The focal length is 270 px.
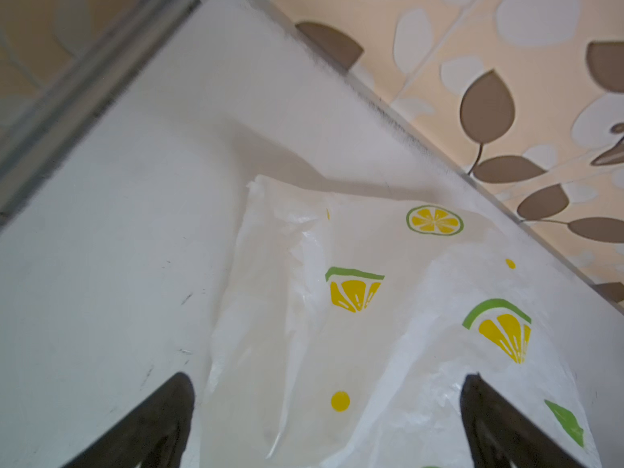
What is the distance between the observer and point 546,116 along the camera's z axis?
1.153 feet

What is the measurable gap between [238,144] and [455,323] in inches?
11.19

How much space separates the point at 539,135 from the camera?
37.6 centimetres

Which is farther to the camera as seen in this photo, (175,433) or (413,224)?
(413,224)

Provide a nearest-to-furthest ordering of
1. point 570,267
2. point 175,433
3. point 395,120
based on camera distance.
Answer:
point 175,433, point 395,120, point 570,267

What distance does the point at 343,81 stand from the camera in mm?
398

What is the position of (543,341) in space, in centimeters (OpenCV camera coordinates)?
(20.7, 9.0, 22.6)

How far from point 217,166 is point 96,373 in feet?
0.680

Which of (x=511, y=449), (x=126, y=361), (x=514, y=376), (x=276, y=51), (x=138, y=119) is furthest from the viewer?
(x=276, y=51)

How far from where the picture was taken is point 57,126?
0.271m

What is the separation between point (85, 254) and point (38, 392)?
10.4 cm

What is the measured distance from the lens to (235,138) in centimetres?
31.9

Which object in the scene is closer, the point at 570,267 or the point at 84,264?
the point at 84,264

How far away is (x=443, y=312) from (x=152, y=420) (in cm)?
21.7

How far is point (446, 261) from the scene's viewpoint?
252mm

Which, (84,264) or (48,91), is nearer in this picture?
(84,264)

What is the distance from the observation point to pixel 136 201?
27.0 cm

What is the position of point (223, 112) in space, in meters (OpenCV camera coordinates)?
(-0.101, -0.132, 0.320)

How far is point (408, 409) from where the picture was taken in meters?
0.184

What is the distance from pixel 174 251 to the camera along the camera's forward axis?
0.894 ft

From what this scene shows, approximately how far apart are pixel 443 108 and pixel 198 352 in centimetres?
45.0

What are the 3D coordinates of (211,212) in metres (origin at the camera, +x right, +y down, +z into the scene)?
(-0.106, -0.021, 0.292)

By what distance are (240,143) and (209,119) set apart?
0.133 ft
